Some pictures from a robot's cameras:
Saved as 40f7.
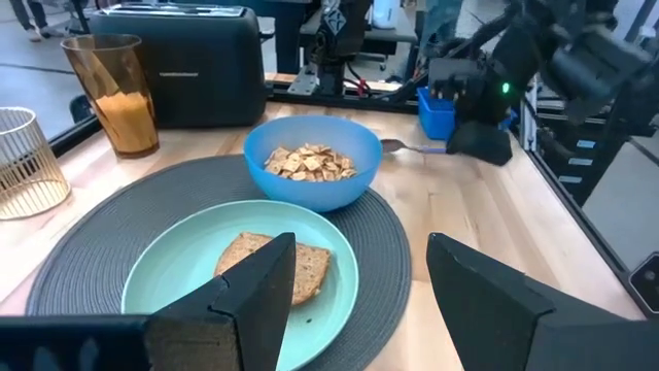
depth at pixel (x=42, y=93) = 288.8cm
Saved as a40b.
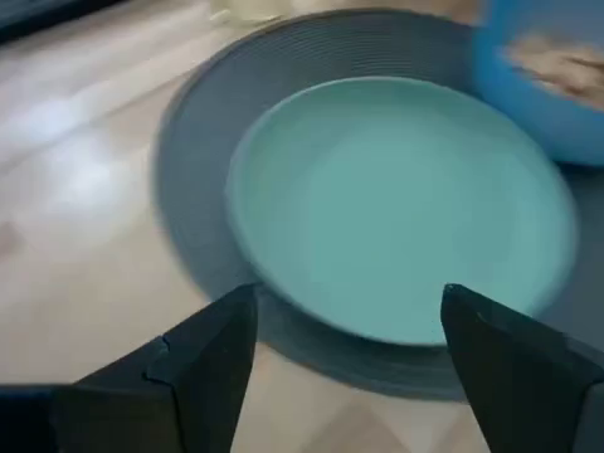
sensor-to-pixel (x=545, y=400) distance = 6.4cm
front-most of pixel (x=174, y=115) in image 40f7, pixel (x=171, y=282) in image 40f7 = pixel (x=171, y=282) in image 40f7
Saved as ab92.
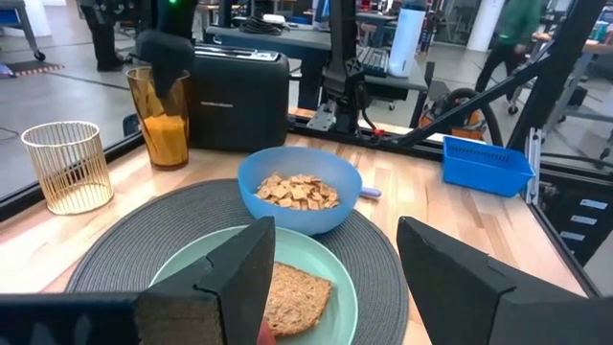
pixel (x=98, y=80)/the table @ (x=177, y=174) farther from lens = pixel (x=98, y=80)
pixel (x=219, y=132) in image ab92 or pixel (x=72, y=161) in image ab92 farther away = pixel (x=219, y=132) in image ab92
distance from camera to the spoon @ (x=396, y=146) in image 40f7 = 55.4cm
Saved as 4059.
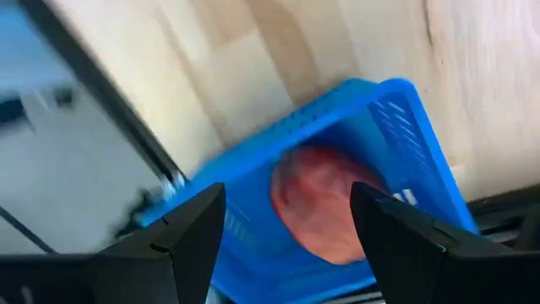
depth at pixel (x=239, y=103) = 17.9cm
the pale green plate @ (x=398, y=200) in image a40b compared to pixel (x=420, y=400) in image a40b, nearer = pixel (x=420, y=400) in image a40b
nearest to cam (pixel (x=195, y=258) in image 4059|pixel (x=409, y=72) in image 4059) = pixel (x=195, y=258) in image 4059
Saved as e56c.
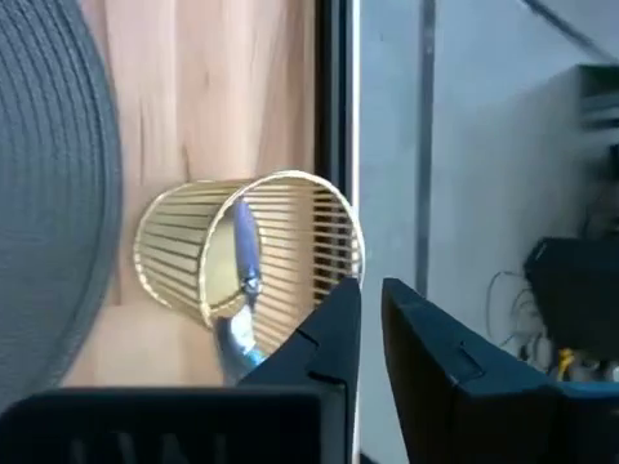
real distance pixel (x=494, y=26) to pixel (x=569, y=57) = 75.3cm
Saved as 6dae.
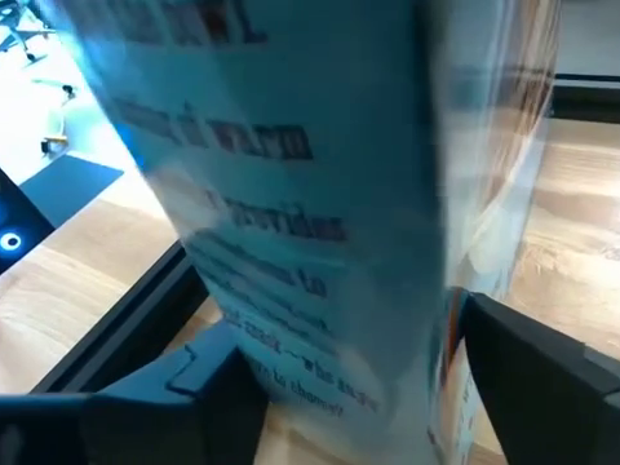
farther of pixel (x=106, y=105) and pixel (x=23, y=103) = pixel (x=23, y=103)
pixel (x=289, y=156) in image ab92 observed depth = 50.7cm
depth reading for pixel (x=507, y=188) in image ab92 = 56.0cm
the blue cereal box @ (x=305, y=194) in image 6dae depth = 4.8cm
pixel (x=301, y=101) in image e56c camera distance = 29.8cm
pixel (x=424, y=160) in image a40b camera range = 28.4cm
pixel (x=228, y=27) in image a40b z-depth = 39.0cm
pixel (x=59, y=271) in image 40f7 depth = 32.1cm
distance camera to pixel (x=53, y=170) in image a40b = 28.0cm
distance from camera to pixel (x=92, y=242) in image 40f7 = 35.3cm
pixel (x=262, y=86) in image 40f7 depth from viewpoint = 58.3cm
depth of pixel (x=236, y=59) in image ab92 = 53.6cm
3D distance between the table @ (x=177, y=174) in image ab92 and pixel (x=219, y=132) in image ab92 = 11.6cm
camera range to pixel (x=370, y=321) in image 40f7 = 29.4cm
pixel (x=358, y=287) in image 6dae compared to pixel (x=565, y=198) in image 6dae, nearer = pixel (x=358, y=287) in image 6dae
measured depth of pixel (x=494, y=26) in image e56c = 182.2cm
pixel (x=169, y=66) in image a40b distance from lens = 35.2cm
